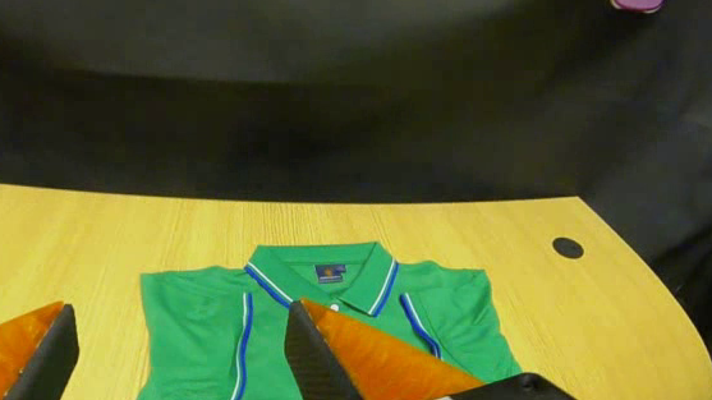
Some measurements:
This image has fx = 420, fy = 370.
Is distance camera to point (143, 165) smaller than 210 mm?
No
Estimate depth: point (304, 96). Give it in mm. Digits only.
465
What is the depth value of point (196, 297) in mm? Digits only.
363
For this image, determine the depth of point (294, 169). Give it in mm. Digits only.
522
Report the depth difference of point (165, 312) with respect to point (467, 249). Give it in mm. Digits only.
-205
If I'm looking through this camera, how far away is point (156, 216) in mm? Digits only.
457
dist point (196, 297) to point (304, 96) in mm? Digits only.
281
